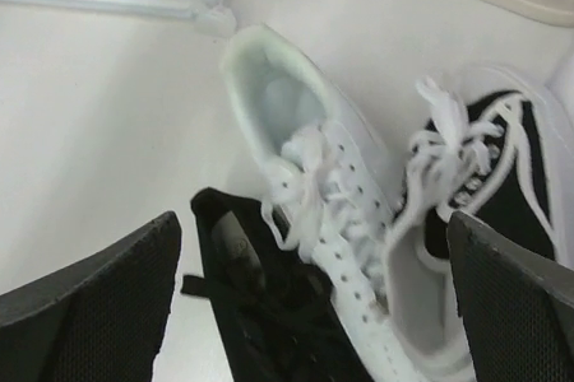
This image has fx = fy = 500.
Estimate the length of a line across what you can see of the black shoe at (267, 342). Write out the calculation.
True size: about 7.8 cm
Opposite edges: (229, 360), (334, 312)
Size in pixels = sqrt((334 - 229)^2 + (360 - 312)^2) = 115 px
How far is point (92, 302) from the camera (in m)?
0.090
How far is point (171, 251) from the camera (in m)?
0.138
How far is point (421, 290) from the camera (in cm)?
27.1
